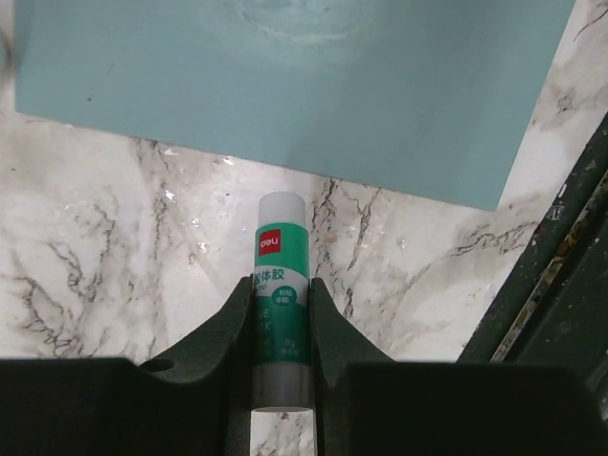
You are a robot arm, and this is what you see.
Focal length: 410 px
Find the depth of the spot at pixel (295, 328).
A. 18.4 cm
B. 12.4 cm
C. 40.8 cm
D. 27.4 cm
B.

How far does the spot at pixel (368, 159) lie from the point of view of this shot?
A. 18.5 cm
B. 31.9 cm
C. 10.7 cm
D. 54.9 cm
A.

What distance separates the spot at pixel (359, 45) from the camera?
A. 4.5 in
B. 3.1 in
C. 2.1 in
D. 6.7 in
D.

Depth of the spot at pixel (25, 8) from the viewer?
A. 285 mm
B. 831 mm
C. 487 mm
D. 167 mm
D.

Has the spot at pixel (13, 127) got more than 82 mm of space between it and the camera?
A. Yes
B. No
A.

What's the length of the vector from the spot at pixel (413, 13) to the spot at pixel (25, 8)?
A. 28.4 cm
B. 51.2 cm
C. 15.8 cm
C.

